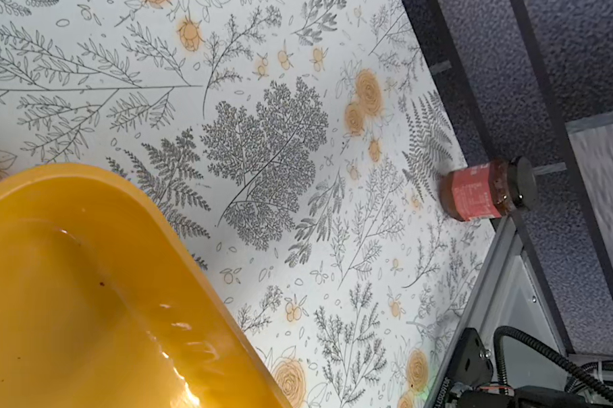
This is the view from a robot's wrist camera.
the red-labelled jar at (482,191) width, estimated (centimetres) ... 5
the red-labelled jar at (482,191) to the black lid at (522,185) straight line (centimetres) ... 4
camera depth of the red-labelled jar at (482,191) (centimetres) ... 48
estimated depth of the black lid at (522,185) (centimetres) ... 47
